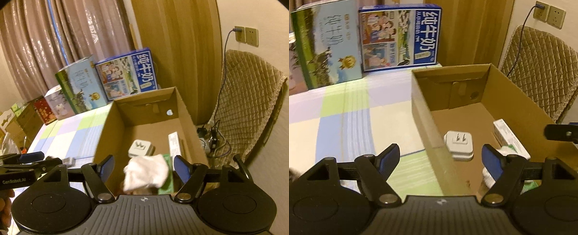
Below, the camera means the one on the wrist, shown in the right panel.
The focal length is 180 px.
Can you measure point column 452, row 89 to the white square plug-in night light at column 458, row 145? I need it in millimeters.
150 millimeters.
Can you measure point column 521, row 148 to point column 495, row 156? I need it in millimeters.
265 millimeters.
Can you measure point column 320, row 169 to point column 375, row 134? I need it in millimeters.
339 millimeters.
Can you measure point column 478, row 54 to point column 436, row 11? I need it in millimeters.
414 millimeters.
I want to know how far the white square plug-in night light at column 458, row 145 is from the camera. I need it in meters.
0.366 meters.
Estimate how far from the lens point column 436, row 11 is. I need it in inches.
20.9 inches.
